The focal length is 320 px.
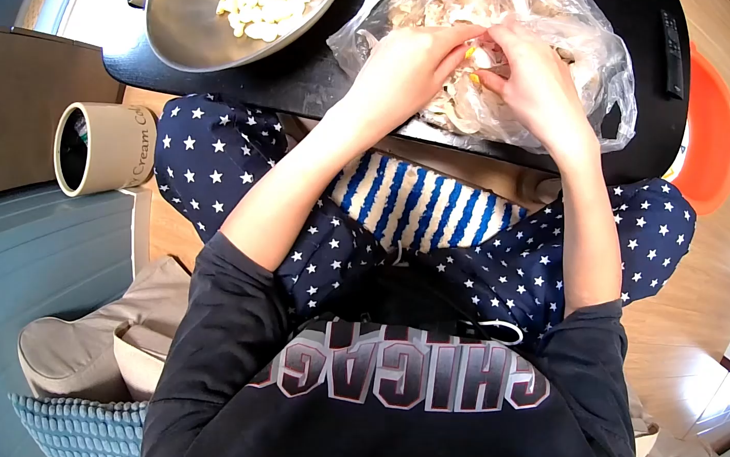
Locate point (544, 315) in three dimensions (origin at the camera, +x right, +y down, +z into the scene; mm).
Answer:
(227, 114, 349)

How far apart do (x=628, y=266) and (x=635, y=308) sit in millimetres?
763

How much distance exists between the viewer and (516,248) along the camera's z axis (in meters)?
0.427

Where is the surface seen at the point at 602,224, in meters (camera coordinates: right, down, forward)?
(0.199, -0.002, 0.213)

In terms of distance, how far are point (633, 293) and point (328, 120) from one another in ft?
1.295

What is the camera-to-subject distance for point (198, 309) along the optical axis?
0.812 ft

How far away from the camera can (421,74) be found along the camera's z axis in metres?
0.213

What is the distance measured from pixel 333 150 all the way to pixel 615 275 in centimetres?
29.1

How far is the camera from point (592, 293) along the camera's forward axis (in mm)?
250

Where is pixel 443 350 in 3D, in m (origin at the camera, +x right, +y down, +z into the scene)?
(0.064, 0.102, 0.245)

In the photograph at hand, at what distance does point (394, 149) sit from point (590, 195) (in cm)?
56.6

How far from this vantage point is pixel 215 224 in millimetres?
320

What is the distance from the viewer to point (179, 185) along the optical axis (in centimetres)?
29.4

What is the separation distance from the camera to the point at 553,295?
347 millimetres

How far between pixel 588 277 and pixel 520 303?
0.138m

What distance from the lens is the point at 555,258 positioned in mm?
335

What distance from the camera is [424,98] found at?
9.28 inches

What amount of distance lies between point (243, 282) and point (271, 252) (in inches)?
1.56
